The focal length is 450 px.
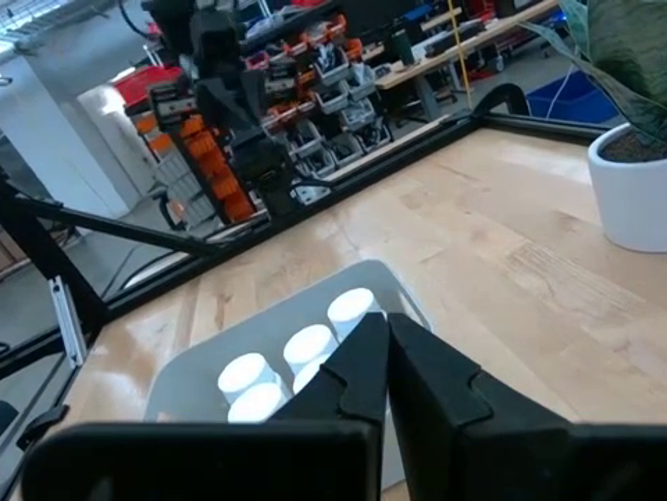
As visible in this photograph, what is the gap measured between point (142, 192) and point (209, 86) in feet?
17.422

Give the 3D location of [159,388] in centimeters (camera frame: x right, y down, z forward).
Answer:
(-13.1, 10.4, 33.6)

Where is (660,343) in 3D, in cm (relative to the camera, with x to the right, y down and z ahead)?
(19.9, 5.6, 26.7)

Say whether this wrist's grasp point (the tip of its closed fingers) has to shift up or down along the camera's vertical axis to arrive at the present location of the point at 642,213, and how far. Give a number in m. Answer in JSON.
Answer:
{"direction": "up", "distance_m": 0.046}

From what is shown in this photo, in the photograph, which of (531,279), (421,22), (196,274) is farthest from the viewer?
(421,22)

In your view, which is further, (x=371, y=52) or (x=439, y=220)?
(x=371, y=52)

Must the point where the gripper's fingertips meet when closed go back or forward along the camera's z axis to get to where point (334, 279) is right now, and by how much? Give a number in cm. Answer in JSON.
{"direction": "forward", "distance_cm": 23.1}

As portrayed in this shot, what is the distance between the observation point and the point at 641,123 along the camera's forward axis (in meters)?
0.319

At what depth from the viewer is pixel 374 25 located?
2.715 m

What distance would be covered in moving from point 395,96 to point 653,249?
115.86 inches

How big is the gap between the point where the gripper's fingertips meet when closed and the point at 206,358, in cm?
26.9

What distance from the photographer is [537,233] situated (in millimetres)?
425

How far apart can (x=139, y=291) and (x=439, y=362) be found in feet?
2.569

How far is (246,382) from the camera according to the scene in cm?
29.3

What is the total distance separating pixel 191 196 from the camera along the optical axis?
3097mm

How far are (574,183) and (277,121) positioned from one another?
2190 mm

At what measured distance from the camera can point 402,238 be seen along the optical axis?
1.778ft

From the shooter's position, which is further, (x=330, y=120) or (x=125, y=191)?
(x=125, y=191)

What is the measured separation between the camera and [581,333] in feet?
0.987

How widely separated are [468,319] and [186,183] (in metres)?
2.967

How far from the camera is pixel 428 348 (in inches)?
3.23

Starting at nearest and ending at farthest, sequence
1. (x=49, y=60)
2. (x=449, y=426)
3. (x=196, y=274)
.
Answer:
(x=449, y=426) → (x=196, y=274) → (x=49, y=60)

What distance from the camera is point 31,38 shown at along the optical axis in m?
4.727

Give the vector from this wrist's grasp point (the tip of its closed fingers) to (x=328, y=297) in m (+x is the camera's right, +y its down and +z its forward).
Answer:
(-0.016, 0.016, 0.232)

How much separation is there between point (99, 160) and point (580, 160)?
5.550 m

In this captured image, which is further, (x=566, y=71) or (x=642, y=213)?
(x=566, y=71)

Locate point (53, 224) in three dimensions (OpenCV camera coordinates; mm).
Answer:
(-476, -44, 762)
